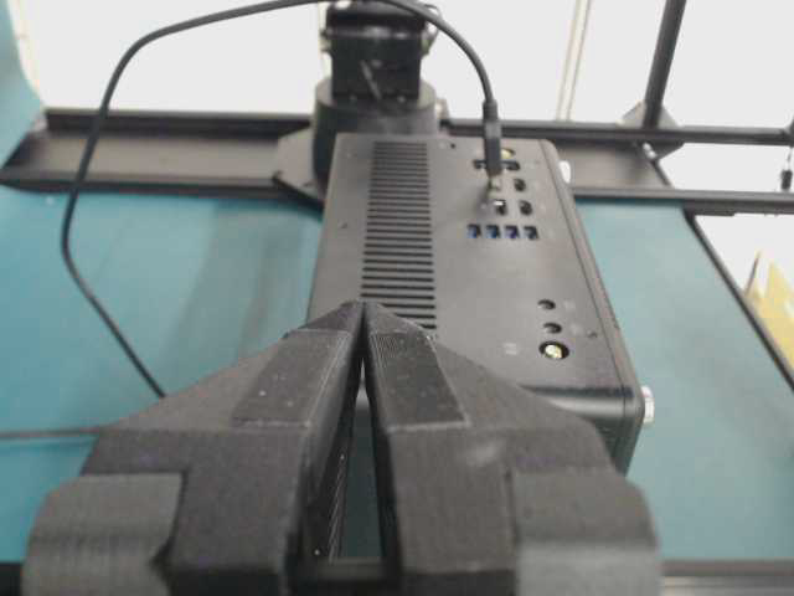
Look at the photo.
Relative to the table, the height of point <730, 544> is 0.0 centimetres.
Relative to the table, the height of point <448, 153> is 19.7 centimetres.
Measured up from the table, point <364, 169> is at 19.7 centimetres.
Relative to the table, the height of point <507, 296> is 19.9 centimetres.
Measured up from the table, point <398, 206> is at 19.7 centimetres.
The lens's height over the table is 37.9 centimetres.
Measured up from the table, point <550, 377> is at 19.9 centimetres.
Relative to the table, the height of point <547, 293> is 19.9 centimetres.
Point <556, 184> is 19.7 centimetres above the table.
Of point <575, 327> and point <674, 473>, point <575, 327> is higher.
